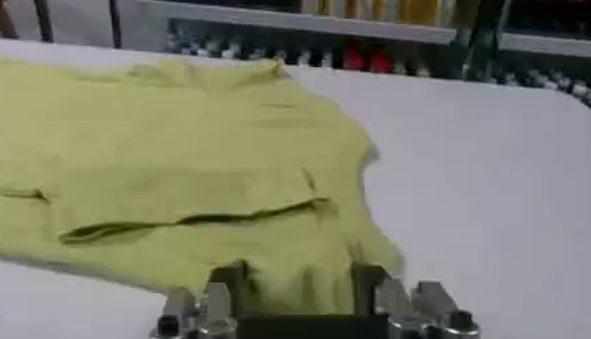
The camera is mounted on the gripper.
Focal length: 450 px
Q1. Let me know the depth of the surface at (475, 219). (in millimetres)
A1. 300 mm

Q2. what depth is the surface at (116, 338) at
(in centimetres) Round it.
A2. 19 cm

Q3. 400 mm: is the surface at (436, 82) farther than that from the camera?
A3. yes

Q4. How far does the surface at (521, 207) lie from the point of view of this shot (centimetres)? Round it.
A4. 32 cm

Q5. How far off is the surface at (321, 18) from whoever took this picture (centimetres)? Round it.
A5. 122 cm

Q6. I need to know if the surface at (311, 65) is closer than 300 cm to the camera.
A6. yes

